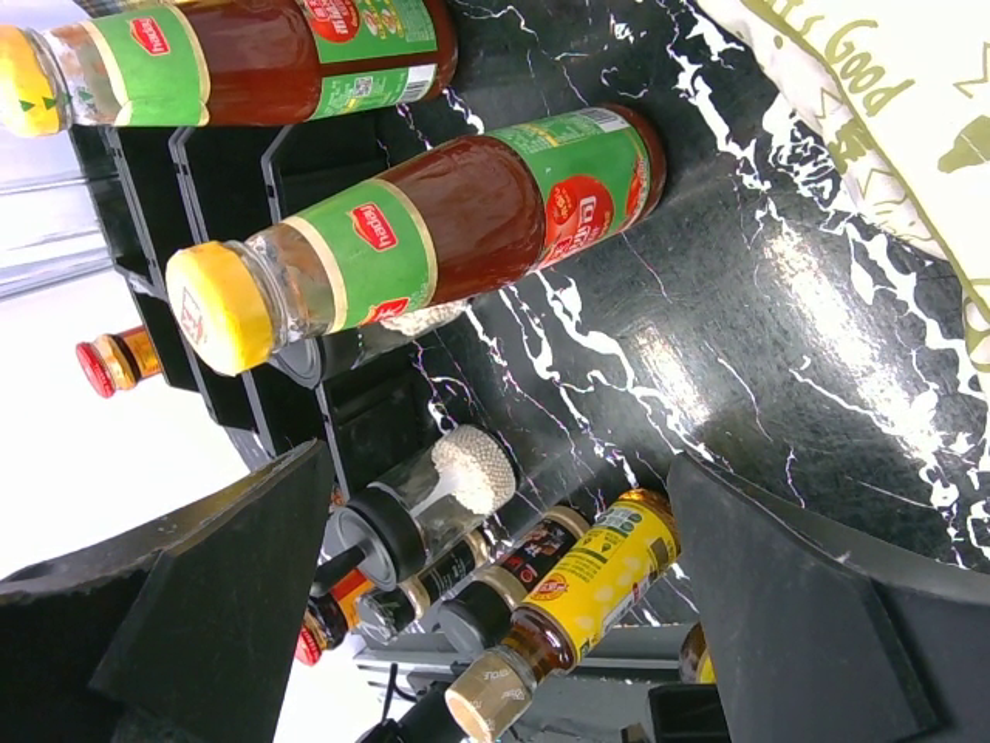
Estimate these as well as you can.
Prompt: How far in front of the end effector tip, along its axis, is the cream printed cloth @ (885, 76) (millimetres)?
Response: 77 millimetres

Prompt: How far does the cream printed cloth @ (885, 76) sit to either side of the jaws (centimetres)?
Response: right by 10.1 centimetres

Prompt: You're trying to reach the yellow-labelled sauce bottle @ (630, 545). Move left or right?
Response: right

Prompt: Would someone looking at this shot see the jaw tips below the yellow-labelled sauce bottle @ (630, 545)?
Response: no

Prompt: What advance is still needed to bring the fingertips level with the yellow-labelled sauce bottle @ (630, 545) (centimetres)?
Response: 4.9 centimetres

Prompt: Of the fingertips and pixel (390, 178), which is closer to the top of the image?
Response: pixel (390, 178)

